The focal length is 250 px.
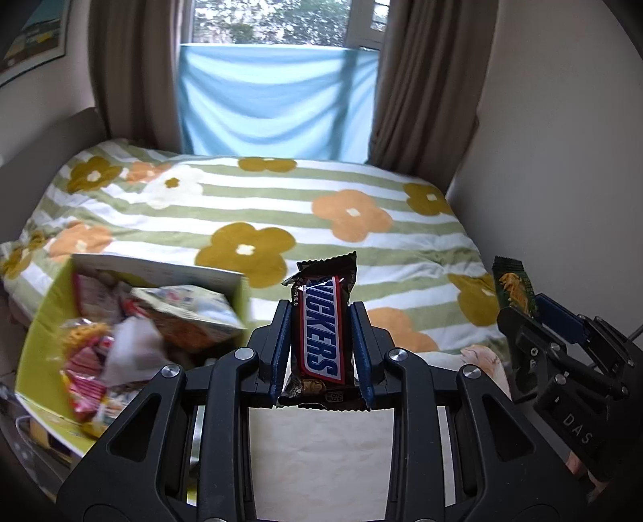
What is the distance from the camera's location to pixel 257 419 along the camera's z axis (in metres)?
0.247

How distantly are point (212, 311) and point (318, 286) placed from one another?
14.9cm

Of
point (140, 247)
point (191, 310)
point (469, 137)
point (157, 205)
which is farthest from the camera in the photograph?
point (469, 137)

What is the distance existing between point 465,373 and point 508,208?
103.1 cm

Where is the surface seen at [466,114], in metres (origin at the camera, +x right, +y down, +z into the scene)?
(0.725, -0.657, 0.941)

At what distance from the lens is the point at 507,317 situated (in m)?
0.123

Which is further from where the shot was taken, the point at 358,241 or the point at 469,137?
the point at 469,137

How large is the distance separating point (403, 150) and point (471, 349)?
3.580ft

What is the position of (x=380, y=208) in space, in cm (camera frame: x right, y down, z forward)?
(22.9, -14.6, 91.6)

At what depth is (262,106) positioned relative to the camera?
45.07 inches

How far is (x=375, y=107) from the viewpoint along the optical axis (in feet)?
3.410

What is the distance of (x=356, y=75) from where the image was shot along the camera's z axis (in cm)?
104.9

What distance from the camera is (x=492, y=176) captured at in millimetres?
879

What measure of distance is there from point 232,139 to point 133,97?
2.251 ft

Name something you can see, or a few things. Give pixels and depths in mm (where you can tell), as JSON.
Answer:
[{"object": "packet", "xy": [515, 287], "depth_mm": 133}, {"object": "green-striped flower blanket", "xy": [281, 209], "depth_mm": 838}, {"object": "white wall", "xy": [563, 141]}, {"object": "yellow-green box", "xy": [40, 349]}, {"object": "blue cloth", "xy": [277, 96], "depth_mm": 1116}]

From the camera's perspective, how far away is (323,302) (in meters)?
0.111

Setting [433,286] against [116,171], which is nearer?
[433,286]

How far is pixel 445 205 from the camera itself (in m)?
0.989
